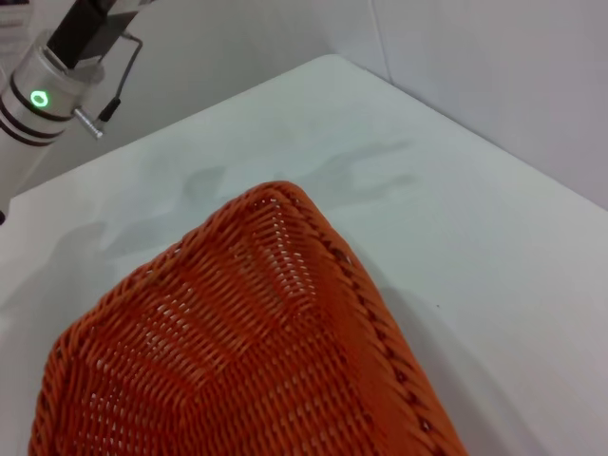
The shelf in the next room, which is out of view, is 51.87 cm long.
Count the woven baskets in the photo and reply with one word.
One
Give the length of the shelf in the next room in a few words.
51.87 cm
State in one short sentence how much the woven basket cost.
The photo can't show what the basket cost.
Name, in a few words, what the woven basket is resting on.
A white surface
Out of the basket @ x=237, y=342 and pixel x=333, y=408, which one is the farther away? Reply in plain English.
In terms of distance to the camera, between the basket @ x=237, y=342 and pixel x=333, y=408 the larger belongs to the basket @ x=237, y=342.
